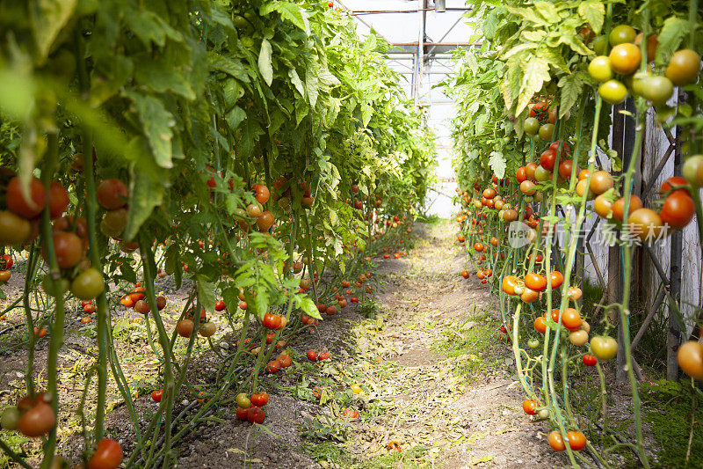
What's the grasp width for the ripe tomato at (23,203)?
63 mm
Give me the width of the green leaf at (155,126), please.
50 mm
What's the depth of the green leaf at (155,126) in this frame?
782 mm
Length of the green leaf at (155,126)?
123 mm
